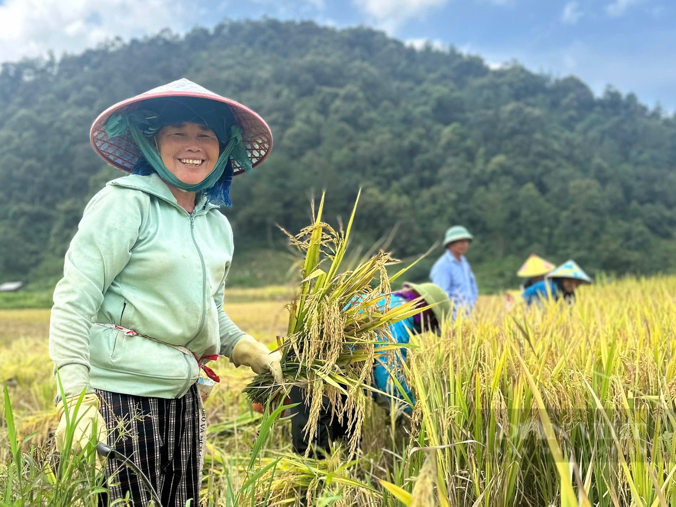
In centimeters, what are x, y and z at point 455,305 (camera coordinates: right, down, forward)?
(77, 34, 345)

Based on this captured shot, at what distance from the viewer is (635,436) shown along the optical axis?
1219 millimetres

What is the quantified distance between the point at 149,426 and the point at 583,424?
4.00 ft

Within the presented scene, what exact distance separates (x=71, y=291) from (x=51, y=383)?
326cm

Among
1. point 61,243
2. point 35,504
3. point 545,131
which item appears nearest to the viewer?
point 35,504

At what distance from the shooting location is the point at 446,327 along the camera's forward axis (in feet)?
7.93

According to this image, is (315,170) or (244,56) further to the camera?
(244,56)

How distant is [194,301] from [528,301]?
420 cm

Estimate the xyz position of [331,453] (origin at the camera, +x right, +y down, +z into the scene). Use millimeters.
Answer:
(-23, 827, 2207)

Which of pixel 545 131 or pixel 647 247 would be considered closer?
pixel 647 247

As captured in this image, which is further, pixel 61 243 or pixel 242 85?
pixel 242 85

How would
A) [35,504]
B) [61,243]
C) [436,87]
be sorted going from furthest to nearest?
1. [436,87]
2. [61,243]
3. [35,504]

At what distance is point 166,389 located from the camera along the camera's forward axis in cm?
150

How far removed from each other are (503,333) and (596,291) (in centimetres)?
413

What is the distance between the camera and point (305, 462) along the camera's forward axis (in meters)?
2.04

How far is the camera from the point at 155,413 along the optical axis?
4.92 feet

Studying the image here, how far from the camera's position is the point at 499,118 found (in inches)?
2337

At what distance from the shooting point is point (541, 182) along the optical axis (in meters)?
52.9

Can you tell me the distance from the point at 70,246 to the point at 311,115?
5712cm

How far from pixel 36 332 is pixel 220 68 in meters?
68.5

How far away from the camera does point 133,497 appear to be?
1485 millimetres

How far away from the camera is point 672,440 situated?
1.36 m

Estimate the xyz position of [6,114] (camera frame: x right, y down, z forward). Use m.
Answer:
(-36.37, -15.27, 60.79)
